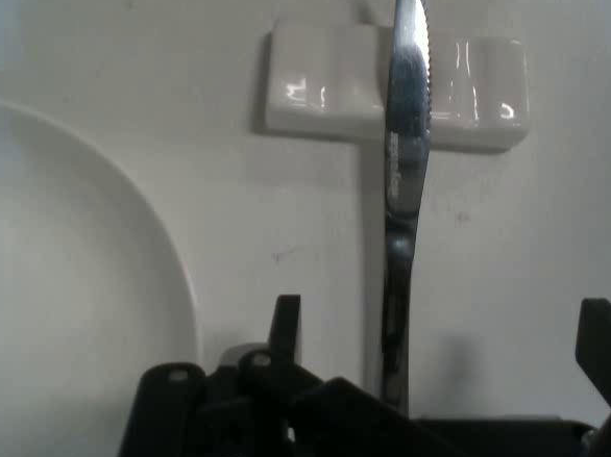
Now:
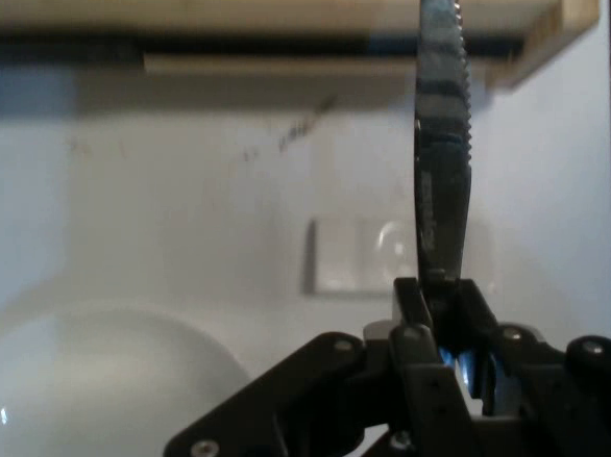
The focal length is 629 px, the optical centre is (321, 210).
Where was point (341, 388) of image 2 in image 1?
moved
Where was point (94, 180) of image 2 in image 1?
out of view
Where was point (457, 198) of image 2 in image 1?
moved
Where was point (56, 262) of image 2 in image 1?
out of view
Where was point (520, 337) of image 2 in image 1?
on the gripper
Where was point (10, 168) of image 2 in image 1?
out of view
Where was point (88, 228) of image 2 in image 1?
out of view
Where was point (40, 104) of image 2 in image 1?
out of view
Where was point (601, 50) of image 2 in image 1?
out of view
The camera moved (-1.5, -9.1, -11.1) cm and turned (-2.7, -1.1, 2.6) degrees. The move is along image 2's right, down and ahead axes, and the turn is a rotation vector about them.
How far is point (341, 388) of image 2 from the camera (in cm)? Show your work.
Same point in image 1: it moved, so can't triangulate
Depth ~ 12.9 cm
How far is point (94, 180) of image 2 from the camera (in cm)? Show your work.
Same point in image 1: out of view, so can't triangulate
Depth ~ 36.4 cm
